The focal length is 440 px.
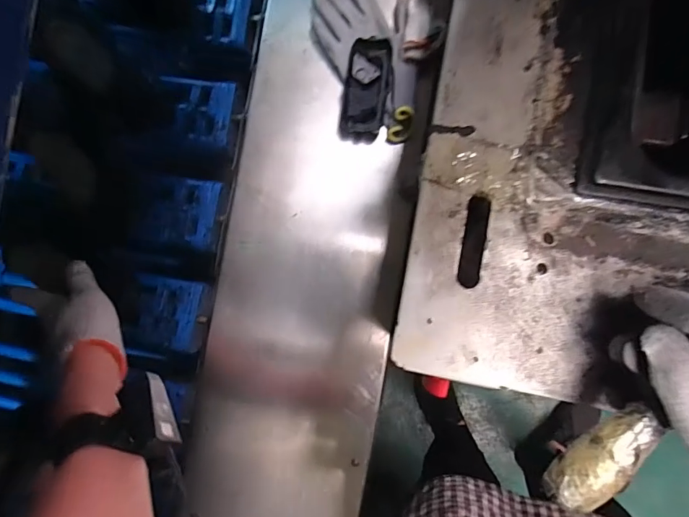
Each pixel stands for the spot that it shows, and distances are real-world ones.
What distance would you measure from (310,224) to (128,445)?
30.3cm

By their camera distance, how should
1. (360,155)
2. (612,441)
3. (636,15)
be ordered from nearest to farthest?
(612,441) → (636,15) → (360,155)

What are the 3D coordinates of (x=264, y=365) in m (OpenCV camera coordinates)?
(-0.099, 0.133, 0.546)

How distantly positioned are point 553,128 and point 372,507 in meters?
1.144

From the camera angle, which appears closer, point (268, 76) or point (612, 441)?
point (612, 441)

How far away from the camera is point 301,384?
1.762 ft

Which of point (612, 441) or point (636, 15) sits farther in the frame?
point (636, 15)

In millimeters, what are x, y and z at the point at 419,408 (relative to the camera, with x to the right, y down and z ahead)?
(207, 411, 1205)

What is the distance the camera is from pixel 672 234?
351mm

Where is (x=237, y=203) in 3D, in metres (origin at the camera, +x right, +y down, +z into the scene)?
(-0.138, -0.071, 0.566)

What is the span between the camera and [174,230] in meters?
0.612

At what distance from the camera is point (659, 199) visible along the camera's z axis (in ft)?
1.155

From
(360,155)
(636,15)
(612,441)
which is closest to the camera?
(612,441)

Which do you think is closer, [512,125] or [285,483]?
[512,125]

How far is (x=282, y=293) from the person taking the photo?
55.1cm

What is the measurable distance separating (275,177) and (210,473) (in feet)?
1.243

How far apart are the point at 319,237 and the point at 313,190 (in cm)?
6.0

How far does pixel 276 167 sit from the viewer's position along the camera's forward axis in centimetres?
55.8

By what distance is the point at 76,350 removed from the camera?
426 mm

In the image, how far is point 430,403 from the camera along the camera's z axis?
1.123m

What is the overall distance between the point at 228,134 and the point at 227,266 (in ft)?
0.606

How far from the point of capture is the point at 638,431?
284mm

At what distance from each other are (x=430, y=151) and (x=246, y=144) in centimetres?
27.7
